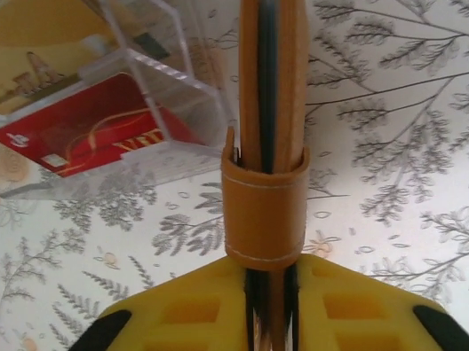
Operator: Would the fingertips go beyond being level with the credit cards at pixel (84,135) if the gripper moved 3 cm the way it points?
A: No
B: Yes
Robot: A
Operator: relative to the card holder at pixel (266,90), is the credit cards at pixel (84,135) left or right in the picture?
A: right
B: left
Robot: B
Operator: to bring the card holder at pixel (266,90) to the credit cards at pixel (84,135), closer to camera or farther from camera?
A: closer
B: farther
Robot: B
